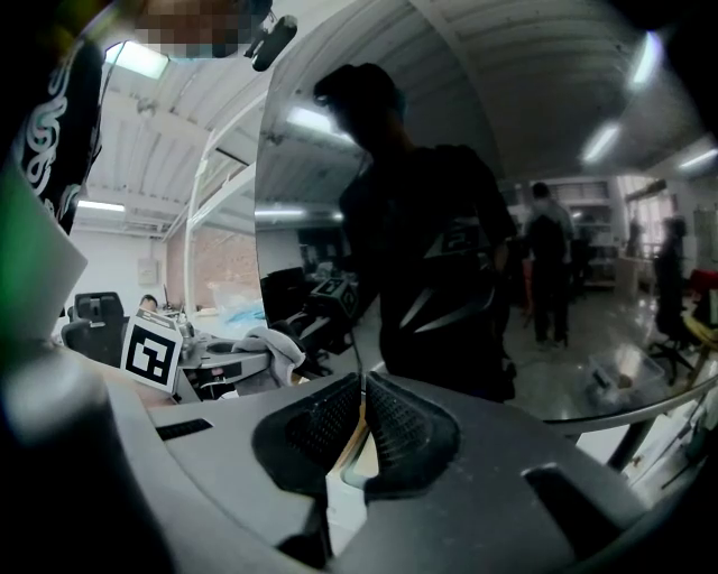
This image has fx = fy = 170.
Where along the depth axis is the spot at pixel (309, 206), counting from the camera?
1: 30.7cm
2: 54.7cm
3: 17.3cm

3

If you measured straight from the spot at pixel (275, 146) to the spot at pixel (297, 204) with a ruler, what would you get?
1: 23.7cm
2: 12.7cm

2

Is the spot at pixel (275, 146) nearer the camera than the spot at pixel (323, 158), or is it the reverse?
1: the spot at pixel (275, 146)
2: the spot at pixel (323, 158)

2

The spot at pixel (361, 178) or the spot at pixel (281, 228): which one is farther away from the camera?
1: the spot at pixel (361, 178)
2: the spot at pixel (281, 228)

2

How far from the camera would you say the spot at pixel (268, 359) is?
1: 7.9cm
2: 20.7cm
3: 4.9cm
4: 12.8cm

2

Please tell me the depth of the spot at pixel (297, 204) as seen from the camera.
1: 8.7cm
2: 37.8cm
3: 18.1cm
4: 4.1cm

3

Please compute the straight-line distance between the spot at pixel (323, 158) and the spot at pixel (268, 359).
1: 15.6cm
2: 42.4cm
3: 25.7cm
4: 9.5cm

3

